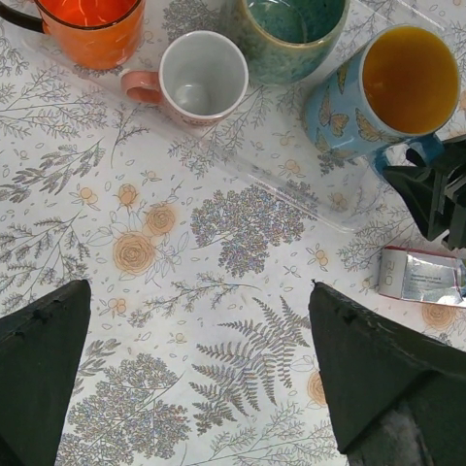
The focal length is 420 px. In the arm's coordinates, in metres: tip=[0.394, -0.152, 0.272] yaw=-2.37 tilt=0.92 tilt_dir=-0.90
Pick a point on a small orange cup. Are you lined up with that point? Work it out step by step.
Small orange cup: at (105, 44)
Going straight down, the gripper lands at: (164, 268)
Offset right in the picture ≈ -0.053 m
Offset up in the picture ≈ 0.185 m
Picture right, in the arm's axes = (cos(yaw), sin(yaw)) = (cos(-2.37), sin(-2.37)) = (-0.717, -0.697)
Picture up, in the arm's axes = (-sin(yaw), cos(yaw)) = (0.697, -0.717)
Move = offset right × picture right + offset up × picture up = -0.053 × (-0.717, -0.697) + 0.185 × (0.697, -0.717) = (0.167, -0.096) m
Target = tip + move = (0.394, -0.152) + (0.167, -0.096) = (0.561, -0.248) m
Length of the move = √(0.167² + (-0.096)²) = 0.193 m
Lined up (within 0.02 m)? 0.193 ≥ 0.02, so no
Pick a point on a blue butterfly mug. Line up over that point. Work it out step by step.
Blue butterfly mug: at (353, 107)
Going straight down, the gripper lands at: (164, 268)
Offset right in the picture ≈ 0.140 m
Offset up in the picture ≈ 0.127 m
Picture right, in the arm's axes = (cos(yaw), sin(yaw)) = (cos(-2.37), sin(-2.37)) = (-0.717, -0.697)
Picture up, in the arm's axes = (-sin(yaw), cos(yaw)) = (0.697, -0.717)
Move = offset right × picture right + offset up × picture up = 0.140 × (-0.717, -0.697) + 0.127 × (0.697, -0.717) = (-0.012, -0.189) m
Target = tip + move = (0.394, -0.152) + (-0.012, -0.189) = (0.382, -0.341) m
Length of the move = √((-0.012)² + (-0.189)²) = 0.189 m
Already lined up (within 0.02 m)? 0.189 ≥ 0.02, so no
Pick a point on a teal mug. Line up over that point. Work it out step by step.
Teal mug: at (296, 33)
Going straight down, the gripper lands at: (164, 268)
Offset right in the picture ≈ 0.128 m
Offset up in the picture ≈ 0.233 m
Picture right, in the arm's axes = (cos(yaw), sin(yaw)) = (cos(-2.37), sin(-2.37)) = (-0.717, -0.697)
Picture up, in the arm's axes = (-sin(yaw), cos(yaw)) = (0.697, -0.717)
Move = offset right × picture right + offset up × picture up = 0.128 × (-0.717, -0.697) + 0.233 × (0.697, -0.717) = (0.071, -0.256) m
Target = tip + move = (0.394, -0.152) + (0.071, -0.256) = (0.465, -0.408) m
Length of the move = √(0.071² + (-0.256)²) = 0.266 m
Already lined up (within 0.02 m)? 0.266 ≥ 0.02, so no
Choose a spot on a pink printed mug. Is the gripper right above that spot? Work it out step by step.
Pink printed mug: at (196, 86)
Going straight down, the gripper lands at: (164, 268)
Offset right in the picture ≈ 0.029 m
Offset up in the picture ≈ 0.178 m
Picture right, in the arm's axes = (cos(yaw), sin(yaw)) = (cos(-2.37), sin(-2.37)) = (-0.717, -0.697)
Picture up, in the arm's axes = (-sin(yaw), cos(yaw)) = (0.697, -0.717)
Move = offset right × picture right + offset up × picture up = 0.029 × (-0.717, -0.697) + 0.178 × (0.697, -0.717) = (0.103, -0.148) m
Target = tip + move = (0.394, -0.152) + (0.103, -0.148) = (0.497, -0.300) m
Length of the move = √(0.103² + (-0.148)²) = 0.180 m
Lined up (within 0.02 m)? 0.180 ≥ 0.02, so no
